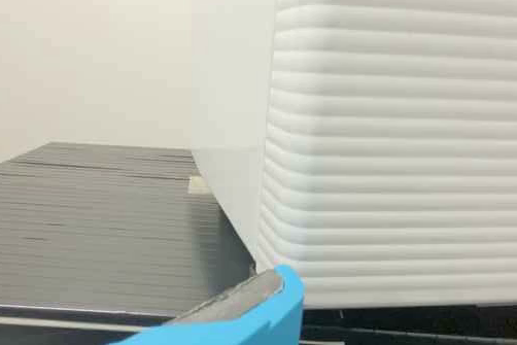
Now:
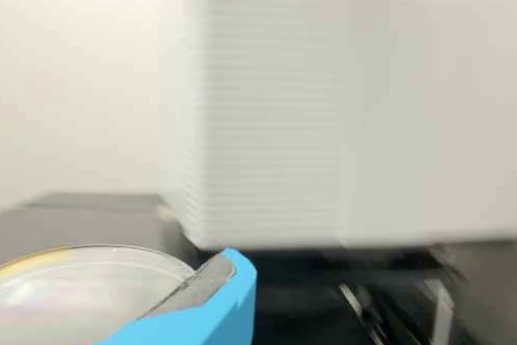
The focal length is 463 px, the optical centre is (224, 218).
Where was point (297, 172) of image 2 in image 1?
[486, 176]
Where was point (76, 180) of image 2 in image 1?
[82, 130]
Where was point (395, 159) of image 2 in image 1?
out of view
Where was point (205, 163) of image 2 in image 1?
[316, 154]
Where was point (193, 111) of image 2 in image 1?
[300, 49]
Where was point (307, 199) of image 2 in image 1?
[495, 226]
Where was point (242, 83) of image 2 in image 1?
out of view
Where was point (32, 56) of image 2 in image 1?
out of view
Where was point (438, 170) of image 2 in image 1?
out of view
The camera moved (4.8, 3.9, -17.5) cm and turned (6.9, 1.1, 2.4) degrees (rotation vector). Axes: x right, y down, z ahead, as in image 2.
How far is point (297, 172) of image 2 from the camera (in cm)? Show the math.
Same point in image 1: (486, 176)
Lens distortion: small
With the camera's turn undone = (486, 176) rotated by (-6.9, -1.1, -2.4) degrees = (472, 221)
Disparity in x = 472 - 297 = 175 px
Pixels from centre = 472 - 224 = 248 px
Depth = (focal length · move right - pixels from centre · move ahead) / disparity = (463 · 4.8 - 248 · (-17.5)) / 175 = (2222.4 - (-4340)) / 175 = 6562.4 / 175 = 37.5 cm
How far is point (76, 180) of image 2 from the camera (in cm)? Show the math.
Same point in image 1: (82, 130)
Lens distortion: small
With the camera's turn undone = (82, 130) rotated by (-6.9, -1.1, -2.4) degrees = (72, 192)
Disparity in y = 192 - 180 = 12 px
Pixels from centre = 192 - 218 = -26 px
Depth = (focal length · move down - pixels from centre · move ahead) / disparity = (463 · 3.9 - (-26) · (-17.5)) / 12 = (1805.7 - 455) / 12 = 1350.7 / 12 = 112.6 cm
